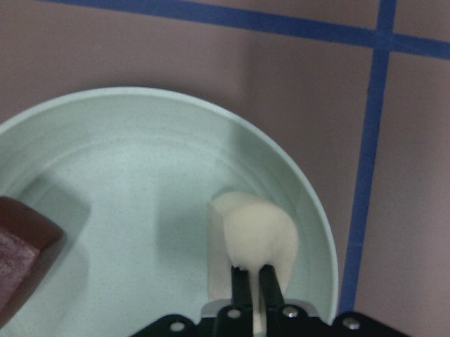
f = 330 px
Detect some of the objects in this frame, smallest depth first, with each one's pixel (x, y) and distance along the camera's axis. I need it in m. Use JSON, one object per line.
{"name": "dark red block", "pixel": [30, 242], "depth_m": 0.133}
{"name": "light green plate", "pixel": [131, 175], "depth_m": 0.169}

